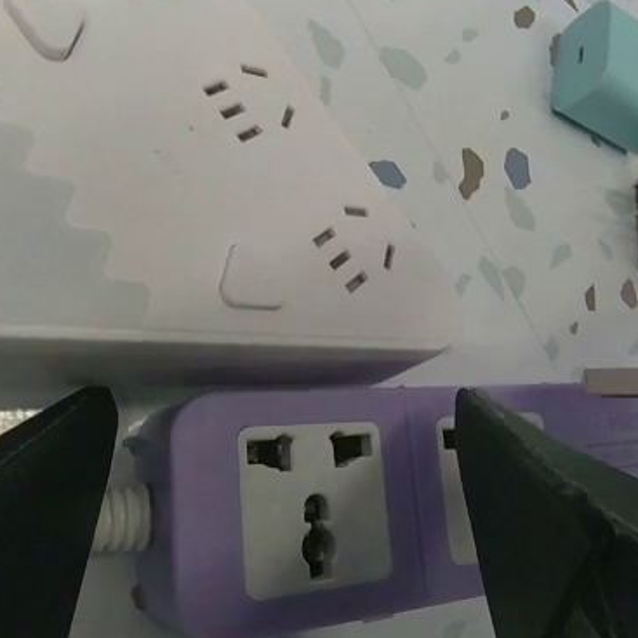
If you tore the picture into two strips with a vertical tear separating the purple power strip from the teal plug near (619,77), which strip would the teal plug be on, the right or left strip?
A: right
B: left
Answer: A
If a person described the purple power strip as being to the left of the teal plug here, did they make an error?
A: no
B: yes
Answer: A
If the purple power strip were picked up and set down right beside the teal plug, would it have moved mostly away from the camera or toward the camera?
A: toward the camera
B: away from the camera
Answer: B
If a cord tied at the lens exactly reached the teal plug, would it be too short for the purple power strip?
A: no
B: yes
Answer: A
